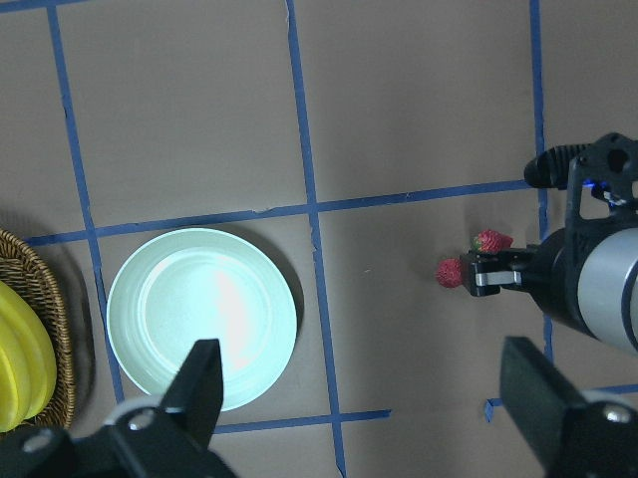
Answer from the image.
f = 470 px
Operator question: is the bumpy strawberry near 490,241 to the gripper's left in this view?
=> No
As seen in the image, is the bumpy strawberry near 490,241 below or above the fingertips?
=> Above
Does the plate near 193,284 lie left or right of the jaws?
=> left
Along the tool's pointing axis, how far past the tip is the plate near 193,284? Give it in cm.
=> 32.4
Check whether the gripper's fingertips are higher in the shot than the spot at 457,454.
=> Yes
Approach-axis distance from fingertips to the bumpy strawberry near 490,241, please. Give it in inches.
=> 12.4
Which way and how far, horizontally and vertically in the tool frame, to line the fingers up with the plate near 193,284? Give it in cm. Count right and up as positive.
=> [-16.1, -8.0]
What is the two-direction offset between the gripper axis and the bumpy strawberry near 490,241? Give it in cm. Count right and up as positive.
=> [14.7, -3.0]
